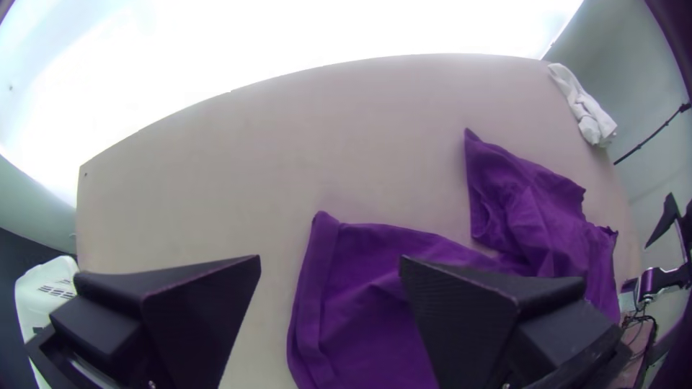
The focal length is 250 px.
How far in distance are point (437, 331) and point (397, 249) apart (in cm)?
16.4

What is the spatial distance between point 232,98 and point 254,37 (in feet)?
0.577

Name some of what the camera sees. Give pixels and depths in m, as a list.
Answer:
- shirt (360, 303): 0.217 m

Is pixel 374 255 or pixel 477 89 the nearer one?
pixel 374 255

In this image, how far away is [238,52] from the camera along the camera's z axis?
1.143 feet

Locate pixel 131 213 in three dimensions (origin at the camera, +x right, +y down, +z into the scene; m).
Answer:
(-0.244, 0.017, 0.238)

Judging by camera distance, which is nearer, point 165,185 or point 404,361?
point 404,361

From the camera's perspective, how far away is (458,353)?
60 mm

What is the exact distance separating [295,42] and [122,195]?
35.5 cm

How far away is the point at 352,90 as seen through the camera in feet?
1.017

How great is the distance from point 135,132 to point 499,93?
0.608 meters

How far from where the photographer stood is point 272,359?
20.1 centimetres

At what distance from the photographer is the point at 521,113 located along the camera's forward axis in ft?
1.094

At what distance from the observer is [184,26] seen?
0.288 metres

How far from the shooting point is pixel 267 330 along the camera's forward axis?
211 millimetres

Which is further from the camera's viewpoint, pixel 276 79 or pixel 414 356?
pixel 276 79

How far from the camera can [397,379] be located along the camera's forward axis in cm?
19.1

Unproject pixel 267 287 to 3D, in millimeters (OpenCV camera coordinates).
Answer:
(-59, 85, 225)
